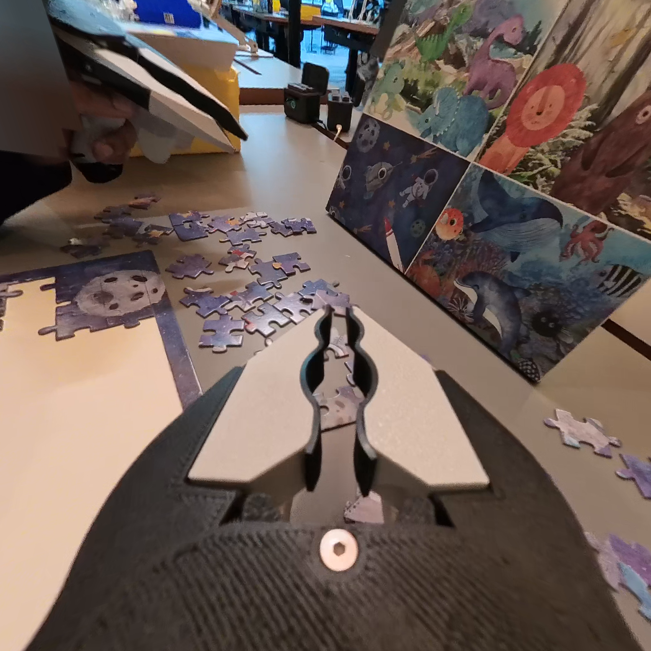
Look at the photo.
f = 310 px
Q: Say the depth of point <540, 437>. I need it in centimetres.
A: 19.6 cm
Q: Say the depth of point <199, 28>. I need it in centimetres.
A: 164.2 cm
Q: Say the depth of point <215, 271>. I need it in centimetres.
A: 29.9 cm
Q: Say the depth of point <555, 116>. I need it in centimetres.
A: 21.2 cm
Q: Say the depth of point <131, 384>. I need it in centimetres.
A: 20.7 cm
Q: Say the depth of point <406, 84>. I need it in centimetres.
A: 29.9 cm
